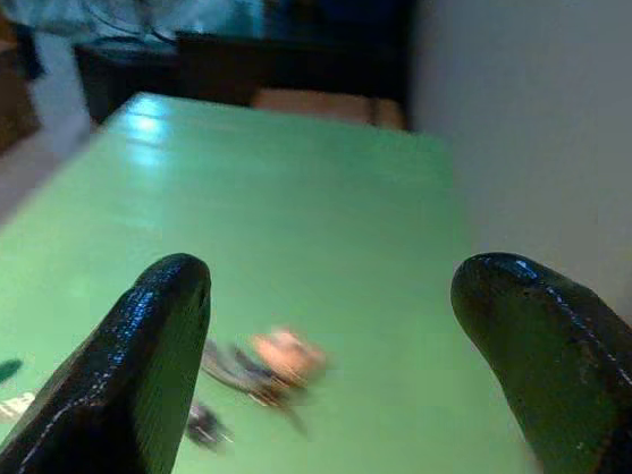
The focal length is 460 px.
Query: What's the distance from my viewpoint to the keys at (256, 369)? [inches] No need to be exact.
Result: 12 in.
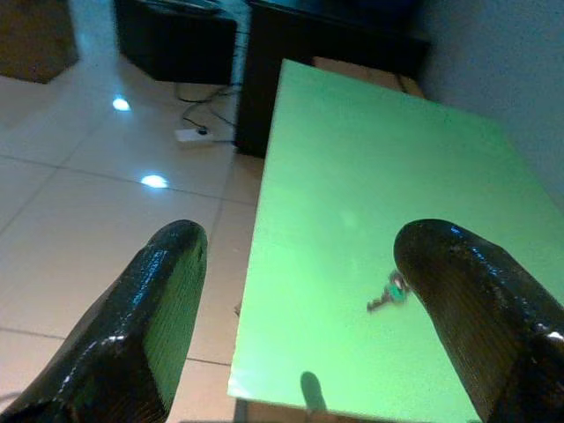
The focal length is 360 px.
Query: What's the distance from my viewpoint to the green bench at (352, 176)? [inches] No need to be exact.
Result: 18 in.
